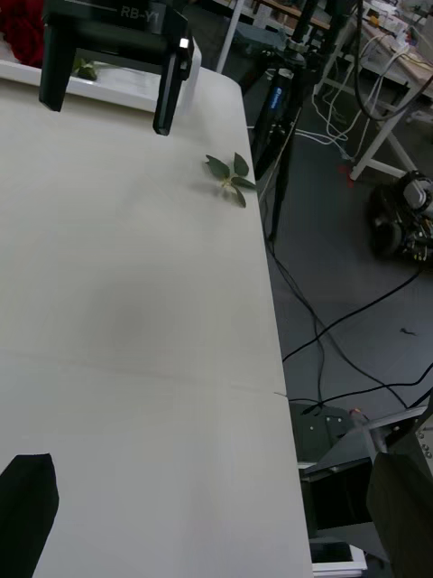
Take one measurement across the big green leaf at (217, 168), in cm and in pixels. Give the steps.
True size ~ 4.3 cm
Edge pixels: (208, 162), (228, 175)
Size in the image = sqrt((228 - 208)**2 + (175 - 162)**2) = 24 px
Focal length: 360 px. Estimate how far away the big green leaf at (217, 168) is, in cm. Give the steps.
Distance = focal length * true size / size in the image = 360 * 4.3 / 24 = 64.5 cm
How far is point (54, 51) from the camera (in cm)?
28.0
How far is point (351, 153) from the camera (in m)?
2.94
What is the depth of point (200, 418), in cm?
32.1
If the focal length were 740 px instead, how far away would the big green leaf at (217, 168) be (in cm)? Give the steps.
Distance = focal length * true size / size in the image = 740 * 4.3 / 24 = 132.6 cm
